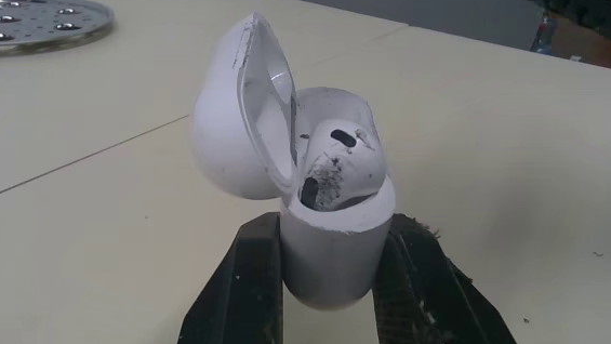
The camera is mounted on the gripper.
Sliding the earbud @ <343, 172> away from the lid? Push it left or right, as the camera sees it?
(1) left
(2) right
2
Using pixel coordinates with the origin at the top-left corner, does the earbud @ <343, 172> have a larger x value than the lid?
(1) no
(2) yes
2
